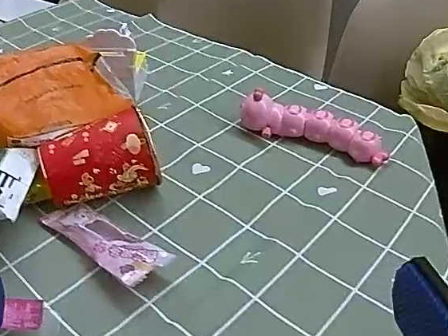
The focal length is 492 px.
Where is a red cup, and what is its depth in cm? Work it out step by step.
Location: (100, 155)
Edges: (42, 175), (150, 141)
Span in the image = √((150 − 42)² + (175 − 141)²) = 113 px
Real span ≈ 8.4 cm
Distance = focal length × real span / span in the image = 492 × 8.4 / 113 = 36.6 cm
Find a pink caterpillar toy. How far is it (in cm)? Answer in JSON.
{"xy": [312, 130], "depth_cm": 43.8}
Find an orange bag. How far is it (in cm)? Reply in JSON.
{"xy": [41, 93], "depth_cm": 40.2}
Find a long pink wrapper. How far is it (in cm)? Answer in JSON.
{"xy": [113, 248], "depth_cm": 31.8}
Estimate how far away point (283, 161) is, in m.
0.425
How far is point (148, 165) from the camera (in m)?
0.358
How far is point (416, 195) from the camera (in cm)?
38.1
